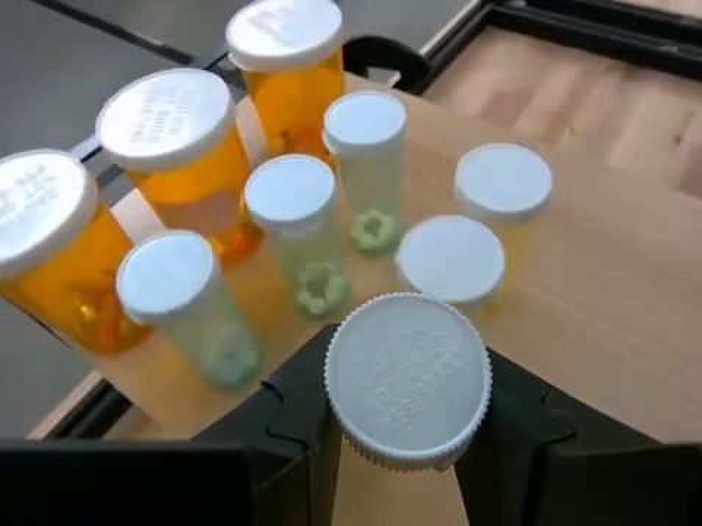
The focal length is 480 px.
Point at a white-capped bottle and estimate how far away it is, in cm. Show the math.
Location: (407, 377)
Endpoints: (405, 469), (411, 294)
Size in pixels = sqrt((411 - 405)^2 + (469 - 294)^2) = 175 px
True size ≈ 2.8 cm
Depth = focal length * true size / size in pixels = 480 * 2.8 / 175 = 7.7 cm
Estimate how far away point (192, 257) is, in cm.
12.4
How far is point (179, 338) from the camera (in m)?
0.13
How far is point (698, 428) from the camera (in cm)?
14.6
